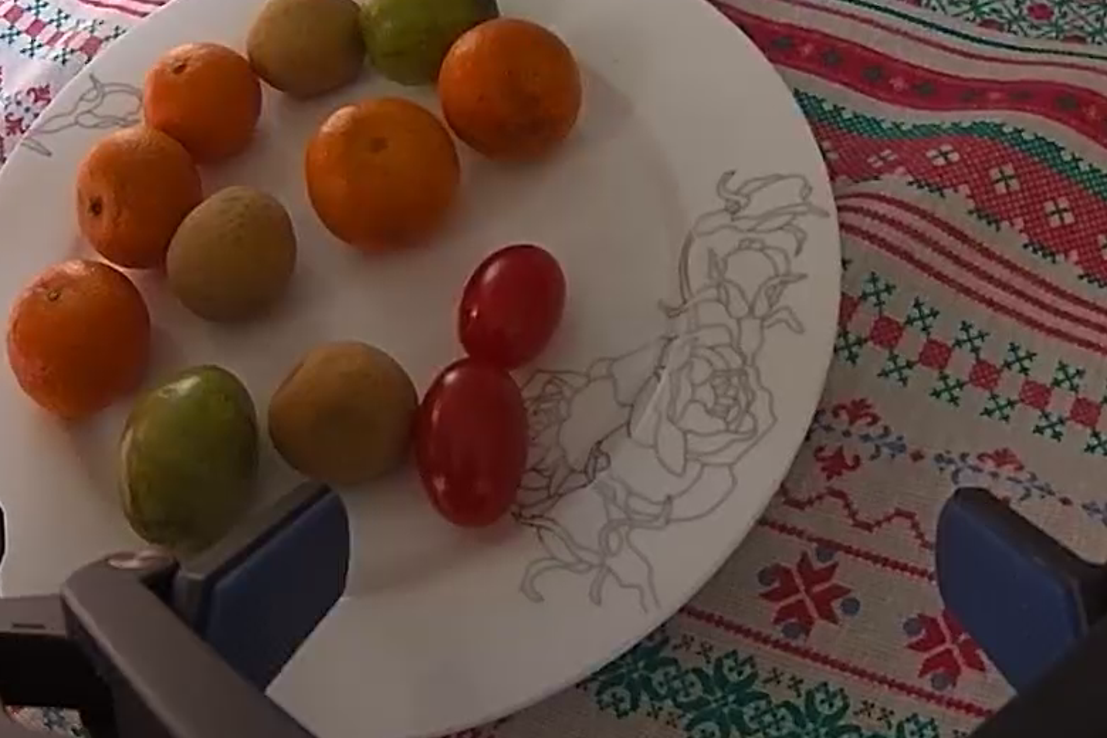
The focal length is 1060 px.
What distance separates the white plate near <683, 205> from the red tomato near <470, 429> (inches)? 3
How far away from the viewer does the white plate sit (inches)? 9
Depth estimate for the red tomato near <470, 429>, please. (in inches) 7
